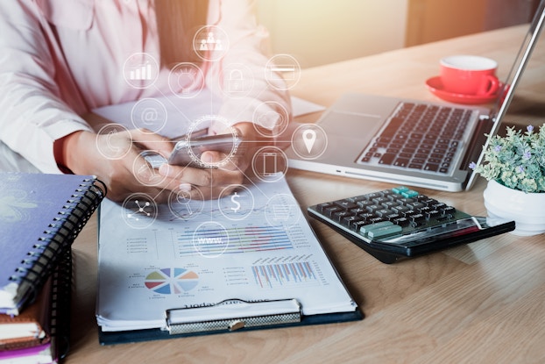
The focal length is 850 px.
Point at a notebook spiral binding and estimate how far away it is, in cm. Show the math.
Pixel: (60, 236)
Edges: (27, 303), (99, 180)
Span in pixels = √((99 - 27)² + (303 - 180)²) = 143 px
Real span ≈ 12.1 cm
Depth = focal length × real span / span in pixels = 850 × 12.1 / 143 = 71.9 cm
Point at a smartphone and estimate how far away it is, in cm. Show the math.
Pixel: (201, 146)
Edges: (168, 158), (239, 139)
Span in pixels = √((239 - 168)² + (158 - 139)²) = 73 px
Real span ≈ 7.9 cm
Depth = focal length × real span / span in pixels = 850 × 7.9 / 73 = 92.0 cm
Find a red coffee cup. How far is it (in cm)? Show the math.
Pixel: (469, 74)
Edges: (441, 70), (498, 81)
Span in pixels = √((498 - 441)² + (81 - 70)²) = 58 px
Real span ≈ 9.6 cm
Depth = focal length × real span / span in pixels = 850 × 9.6 / 58 = 140.7 cm
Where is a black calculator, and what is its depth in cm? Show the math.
Pixel: (404, 223)
Edges: (307, 212), (511, 230)
Span in pixels = √((511 - 307)² + (230 - 212)²) = 205 px
Real span ≈ 20.7 cm
Depth = focal length × real span / span in pixels = 850 × 20.7 / 205 = 85.8 cm
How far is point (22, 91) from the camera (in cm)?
103.3
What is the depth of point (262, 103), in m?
1.068
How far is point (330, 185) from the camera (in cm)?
101.7
